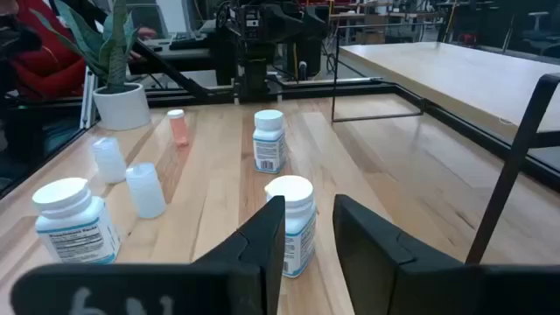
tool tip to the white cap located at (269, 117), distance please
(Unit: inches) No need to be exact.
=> Roughly 11 in
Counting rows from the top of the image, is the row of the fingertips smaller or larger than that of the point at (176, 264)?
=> Smaller
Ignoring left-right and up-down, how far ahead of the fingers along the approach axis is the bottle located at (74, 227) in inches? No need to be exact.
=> Roughly 5 in
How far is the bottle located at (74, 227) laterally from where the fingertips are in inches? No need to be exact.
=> Left: 8 in
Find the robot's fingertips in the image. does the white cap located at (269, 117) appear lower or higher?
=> Higher
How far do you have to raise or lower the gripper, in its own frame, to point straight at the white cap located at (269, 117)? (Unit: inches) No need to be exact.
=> Down: 1 in
